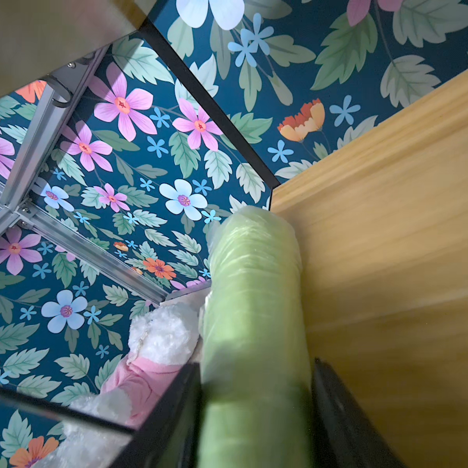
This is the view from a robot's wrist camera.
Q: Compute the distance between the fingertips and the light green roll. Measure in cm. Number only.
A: 1.3
